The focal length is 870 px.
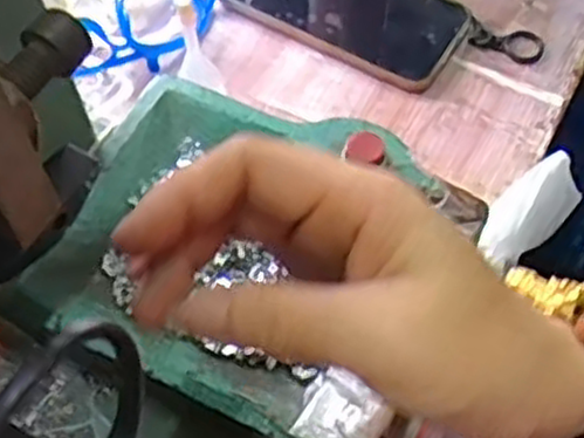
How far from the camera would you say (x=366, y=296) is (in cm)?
24.0

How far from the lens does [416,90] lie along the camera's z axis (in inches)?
21.27

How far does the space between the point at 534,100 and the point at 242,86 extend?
182 millimetres

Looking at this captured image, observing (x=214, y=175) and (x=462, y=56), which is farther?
(x=462, y=56)

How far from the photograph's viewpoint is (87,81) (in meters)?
0.54

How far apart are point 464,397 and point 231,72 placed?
1.173 ft

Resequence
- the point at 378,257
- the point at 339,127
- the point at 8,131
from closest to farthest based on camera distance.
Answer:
1. the point at 8,131
2. the point at 378,257
3. the point at 339,127

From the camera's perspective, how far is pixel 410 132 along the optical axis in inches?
20.67

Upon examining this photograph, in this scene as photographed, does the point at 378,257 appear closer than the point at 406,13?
Yes

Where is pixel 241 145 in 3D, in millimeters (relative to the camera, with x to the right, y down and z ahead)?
(-14, -21, 248)

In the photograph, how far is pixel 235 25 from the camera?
1.870 feet

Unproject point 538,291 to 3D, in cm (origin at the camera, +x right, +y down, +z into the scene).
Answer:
(8.2, 2.4, 28.4)

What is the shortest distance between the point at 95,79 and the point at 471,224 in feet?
0.85

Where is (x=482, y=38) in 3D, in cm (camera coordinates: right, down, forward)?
(12.4, -11.7, 55.5)

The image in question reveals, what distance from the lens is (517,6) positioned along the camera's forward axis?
0.57 meters

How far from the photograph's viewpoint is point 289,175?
25.0 centimetres

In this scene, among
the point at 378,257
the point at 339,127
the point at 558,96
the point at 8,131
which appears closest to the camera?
the point at 8,131

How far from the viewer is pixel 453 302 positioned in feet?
0.79

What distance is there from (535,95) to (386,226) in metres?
0.32

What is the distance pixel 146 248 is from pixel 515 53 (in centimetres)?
37.5

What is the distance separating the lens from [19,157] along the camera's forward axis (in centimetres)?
15.8

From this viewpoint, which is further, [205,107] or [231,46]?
[231,46]

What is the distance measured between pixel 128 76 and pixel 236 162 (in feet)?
1.04
